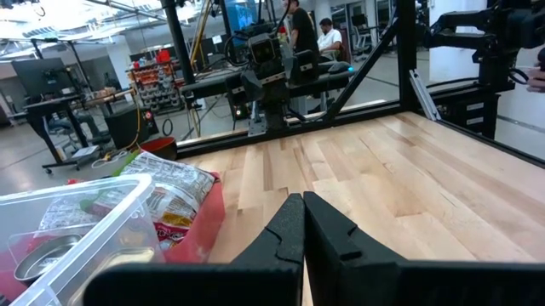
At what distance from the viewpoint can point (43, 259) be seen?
0.247 metres

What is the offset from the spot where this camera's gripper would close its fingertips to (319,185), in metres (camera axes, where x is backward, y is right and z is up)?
(-0.366, 0.067, -0.032)

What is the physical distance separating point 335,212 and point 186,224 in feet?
0.930

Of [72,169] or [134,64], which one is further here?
[134,64]

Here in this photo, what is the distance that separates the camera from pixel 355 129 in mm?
699

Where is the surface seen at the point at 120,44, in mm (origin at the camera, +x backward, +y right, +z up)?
(-4590, -2600, 1875)

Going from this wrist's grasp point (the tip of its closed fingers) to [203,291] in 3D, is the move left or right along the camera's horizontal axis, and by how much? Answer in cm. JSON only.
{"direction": "left", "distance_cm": 2.0}

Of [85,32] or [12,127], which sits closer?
[85,32]

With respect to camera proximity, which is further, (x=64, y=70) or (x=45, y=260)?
(x=64, y=70)

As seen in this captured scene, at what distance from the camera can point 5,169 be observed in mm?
4686

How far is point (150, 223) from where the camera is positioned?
0.818 ft

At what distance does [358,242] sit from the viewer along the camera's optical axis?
66mm

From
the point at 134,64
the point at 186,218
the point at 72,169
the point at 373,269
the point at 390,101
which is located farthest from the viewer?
the point at 134,64

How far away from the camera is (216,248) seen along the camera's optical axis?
14.71 inches

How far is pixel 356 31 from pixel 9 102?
592.2 cm

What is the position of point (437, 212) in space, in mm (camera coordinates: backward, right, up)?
(-351, 208, -72)

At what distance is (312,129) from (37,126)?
4.772 meters

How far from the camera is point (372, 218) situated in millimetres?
366

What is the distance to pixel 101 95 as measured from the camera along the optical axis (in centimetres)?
463.6

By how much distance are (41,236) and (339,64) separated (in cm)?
122.9

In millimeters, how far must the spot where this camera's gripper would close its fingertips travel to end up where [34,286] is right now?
145

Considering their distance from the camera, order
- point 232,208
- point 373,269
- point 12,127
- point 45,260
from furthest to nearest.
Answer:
point 12,127, point 232,208, point 45,260, point 373,269

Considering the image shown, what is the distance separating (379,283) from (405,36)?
0.785 metres

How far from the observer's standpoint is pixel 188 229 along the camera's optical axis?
30.8 cm

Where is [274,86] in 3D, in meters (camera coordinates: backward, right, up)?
(-0.578, -0.001, 0.146)

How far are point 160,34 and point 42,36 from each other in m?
1.787

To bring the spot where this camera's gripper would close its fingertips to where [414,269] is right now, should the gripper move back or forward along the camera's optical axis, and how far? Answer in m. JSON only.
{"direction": "back", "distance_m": 0.074}
